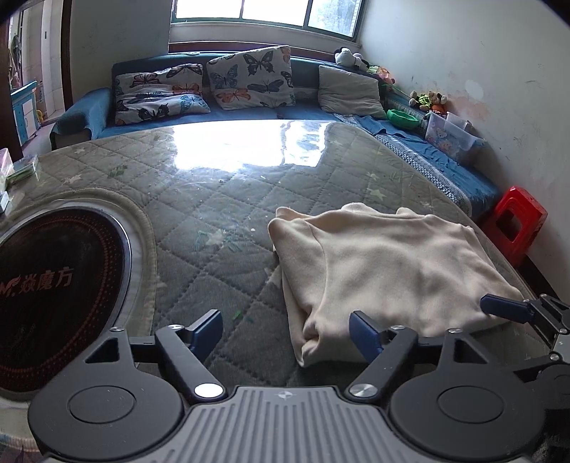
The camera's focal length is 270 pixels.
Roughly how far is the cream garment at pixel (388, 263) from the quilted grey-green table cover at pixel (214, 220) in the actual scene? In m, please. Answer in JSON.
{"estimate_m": 0.177}
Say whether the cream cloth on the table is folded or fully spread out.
folded
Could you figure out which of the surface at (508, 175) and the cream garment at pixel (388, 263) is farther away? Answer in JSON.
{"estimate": "surface at (508, 175)"}
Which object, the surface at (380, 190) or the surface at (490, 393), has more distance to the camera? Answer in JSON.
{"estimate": "surface at (380, 190)"}
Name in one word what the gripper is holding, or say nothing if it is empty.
nothing
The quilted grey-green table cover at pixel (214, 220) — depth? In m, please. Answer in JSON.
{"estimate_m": 0.267}
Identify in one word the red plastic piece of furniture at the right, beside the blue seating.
stool
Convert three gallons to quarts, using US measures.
12 quarts
